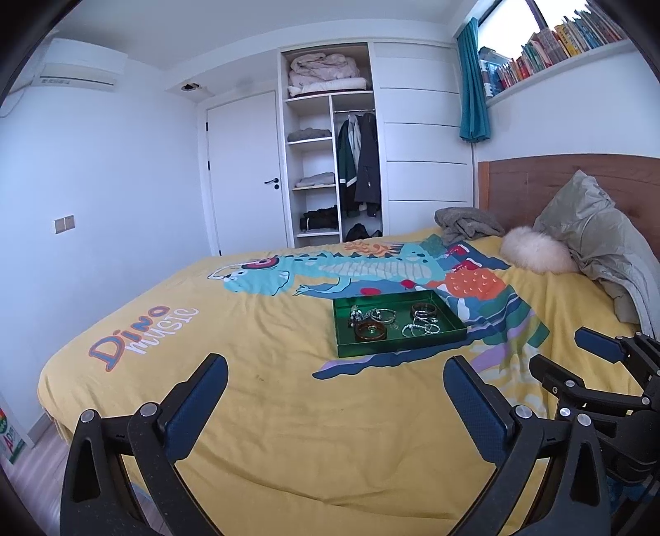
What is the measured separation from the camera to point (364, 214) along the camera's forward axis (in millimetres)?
2143

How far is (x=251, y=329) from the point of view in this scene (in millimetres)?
640

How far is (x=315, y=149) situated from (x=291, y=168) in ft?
1.355

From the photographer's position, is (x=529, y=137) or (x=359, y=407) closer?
(x=359, y=407)

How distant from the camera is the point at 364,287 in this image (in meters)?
0.842

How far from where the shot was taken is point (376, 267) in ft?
3.303

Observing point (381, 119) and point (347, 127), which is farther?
point (347, 127)

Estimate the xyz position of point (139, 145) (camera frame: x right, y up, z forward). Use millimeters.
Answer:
(-1666, 1147, 1435)

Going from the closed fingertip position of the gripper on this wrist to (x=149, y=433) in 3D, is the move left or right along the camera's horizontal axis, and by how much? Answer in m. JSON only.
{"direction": "left", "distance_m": 0.059}

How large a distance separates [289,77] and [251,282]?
6.081ft

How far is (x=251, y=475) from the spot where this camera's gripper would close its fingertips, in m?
0.309

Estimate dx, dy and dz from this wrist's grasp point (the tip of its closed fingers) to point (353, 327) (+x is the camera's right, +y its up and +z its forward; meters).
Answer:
(0.045, -0.081, 0.495)

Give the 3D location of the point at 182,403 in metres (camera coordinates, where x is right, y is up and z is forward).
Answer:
(-0.056, -0.045, 0.073)

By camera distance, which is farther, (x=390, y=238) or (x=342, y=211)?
(x=342, y=211)

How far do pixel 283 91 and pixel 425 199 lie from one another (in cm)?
141.7

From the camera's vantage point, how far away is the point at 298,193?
209.9cm

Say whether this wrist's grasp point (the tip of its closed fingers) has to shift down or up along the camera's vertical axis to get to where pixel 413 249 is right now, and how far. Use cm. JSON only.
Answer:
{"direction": "up", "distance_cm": 19.3}

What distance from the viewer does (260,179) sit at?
7.718 feet

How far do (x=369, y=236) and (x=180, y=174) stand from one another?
1.982 m

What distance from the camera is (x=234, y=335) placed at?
2.031 ft

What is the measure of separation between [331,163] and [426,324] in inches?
80.27

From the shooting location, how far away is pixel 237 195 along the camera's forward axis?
243.3 centimetres

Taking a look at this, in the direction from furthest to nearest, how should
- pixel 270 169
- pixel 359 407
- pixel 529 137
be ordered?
pixel 270 169
pixel 529 137
pixel 359 407

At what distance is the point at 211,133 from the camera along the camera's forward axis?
7.205 ft

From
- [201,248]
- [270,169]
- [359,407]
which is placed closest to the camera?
[359,407]

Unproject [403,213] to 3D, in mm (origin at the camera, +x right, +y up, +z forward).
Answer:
(505, 506, 1807)

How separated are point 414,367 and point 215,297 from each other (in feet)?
2.344
